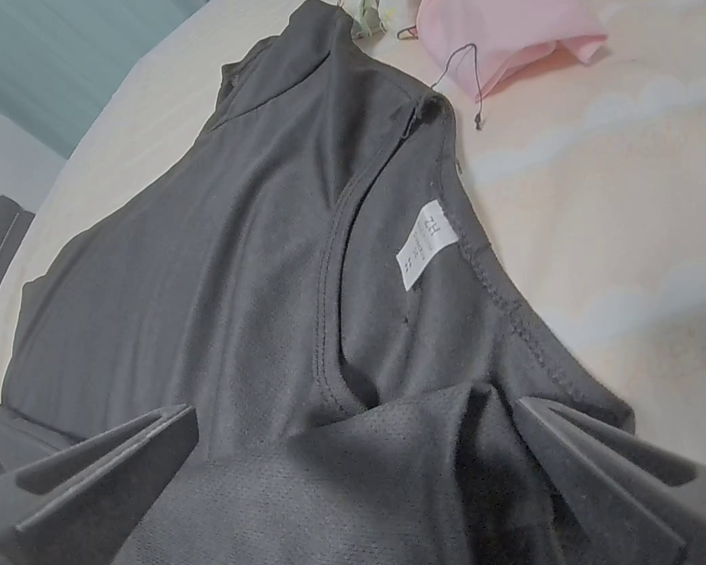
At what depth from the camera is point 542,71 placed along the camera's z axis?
0.144 meters

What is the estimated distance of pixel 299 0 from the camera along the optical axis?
0.370m

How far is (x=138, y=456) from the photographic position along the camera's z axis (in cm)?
6.8

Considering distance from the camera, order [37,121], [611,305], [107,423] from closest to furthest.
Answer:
1. [611,305]
2. [107,423]
3. [37,121]

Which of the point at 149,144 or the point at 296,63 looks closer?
the point at 296,63

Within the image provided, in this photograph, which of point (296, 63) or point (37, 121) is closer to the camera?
point (296, 63)

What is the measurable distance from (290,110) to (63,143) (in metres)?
2.510

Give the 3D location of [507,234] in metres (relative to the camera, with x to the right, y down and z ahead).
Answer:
(0.060, -0.017, 0.128)

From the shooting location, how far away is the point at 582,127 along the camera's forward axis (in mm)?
125

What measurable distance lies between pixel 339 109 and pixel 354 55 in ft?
0.175

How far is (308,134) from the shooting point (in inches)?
7.96

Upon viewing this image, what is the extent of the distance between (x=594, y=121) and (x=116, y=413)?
306 millimetres

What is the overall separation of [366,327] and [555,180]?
9.6cm

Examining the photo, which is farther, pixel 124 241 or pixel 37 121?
pixel 37 121

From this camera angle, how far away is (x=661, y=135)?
105mm

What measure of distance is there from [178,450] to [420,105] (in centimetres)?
17.2

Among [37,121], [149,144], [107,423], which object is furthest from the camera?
[37,121]

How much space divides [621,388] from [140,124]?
64.9 cm

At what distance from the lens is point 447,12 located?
0.532 ft

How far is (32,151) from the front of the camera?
1.608 meters

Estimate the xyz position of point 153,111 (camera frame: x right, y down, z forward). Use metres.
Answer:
(-0.323, -0.266, 0.470)

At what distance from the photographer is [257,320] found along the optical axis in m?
0.161

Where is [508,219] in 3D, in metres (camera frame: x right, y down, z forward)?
(0.062, -0.024, 0.130)
